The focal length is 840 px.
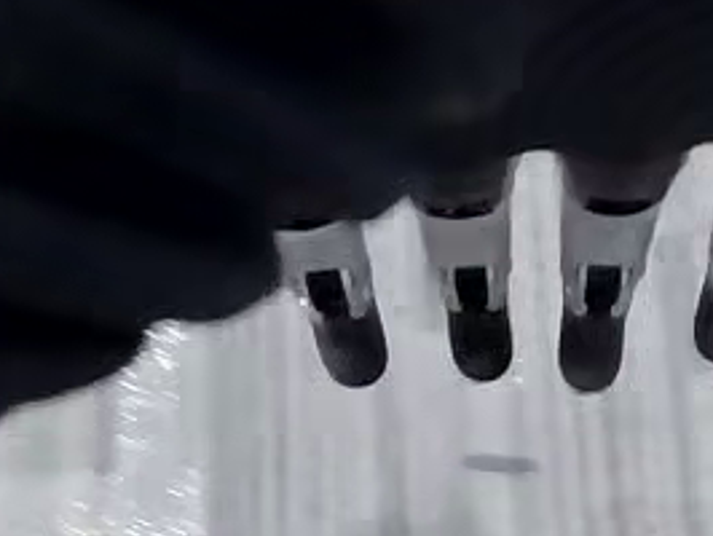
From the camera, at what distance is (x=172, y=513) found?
27.34 inches

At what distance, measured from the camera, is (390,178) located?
0.291ft

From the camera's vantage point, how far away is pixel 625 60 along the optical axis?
0.288ft

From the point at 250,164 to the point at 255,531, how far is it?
640 mm

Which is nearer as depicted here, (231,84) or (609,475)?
(231,84)

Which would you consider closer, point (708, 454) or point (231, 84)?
point (231, 84)

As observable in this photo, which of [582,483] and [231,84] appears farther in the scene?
[582,483]

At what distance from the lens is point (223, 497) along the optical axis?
69.1 centimetres

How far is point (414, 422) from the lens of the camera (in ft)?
2.262

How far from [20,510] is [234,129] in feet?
2.383

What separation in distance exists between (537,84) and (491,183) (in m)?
0.030

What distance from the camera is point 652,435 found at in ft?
2.049

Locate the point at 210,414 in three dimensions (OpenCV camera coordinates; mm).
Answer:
(-121, 123, 719)

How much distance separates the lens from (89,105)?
0.074 m

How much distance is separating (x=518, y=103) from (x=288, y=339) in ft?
2.105

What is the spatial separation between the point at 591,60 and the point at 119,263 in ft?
0.173

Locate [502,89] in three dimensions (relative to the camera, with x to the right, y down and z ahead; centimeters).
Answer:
(1.4, -1.7, 8.5)

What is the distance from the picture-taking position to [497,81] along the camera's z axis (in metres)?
0.083

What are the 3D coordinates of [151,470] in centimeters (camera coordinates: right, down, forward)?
(-16.9, 16.8, 71.1)

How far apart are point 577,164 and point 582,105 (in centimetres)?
1.6

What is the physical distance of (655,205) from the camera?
133 millimetres
